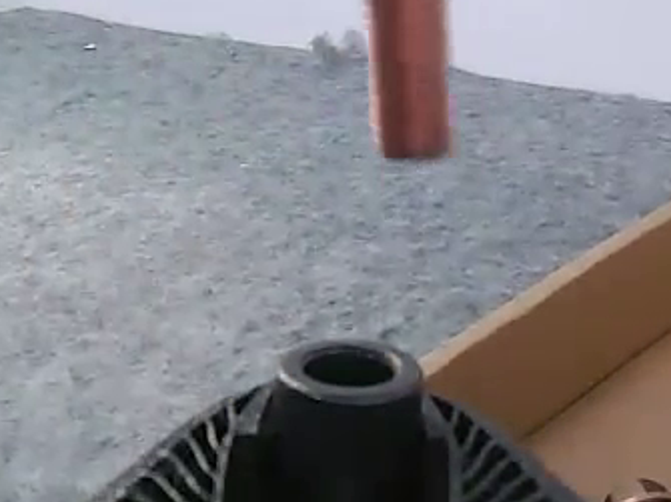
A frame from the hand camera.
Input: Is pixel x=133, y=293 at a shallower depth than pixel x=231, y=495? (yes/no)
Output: no
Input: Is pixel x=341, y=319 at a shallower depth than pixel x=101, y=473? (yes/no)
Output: no
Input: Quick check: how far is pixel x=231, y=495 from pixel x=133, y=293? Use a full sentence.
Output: The distance of pixel x=231, y=495 from pixel x=133, y=293 is about 229 millimeters.
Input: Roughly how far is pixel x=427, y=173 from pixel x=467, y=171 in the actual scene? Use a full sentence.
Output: Measured in 3D, the distance from pixel x=427, y=173 to pixel x=467, y=171 is 17 millimeters.
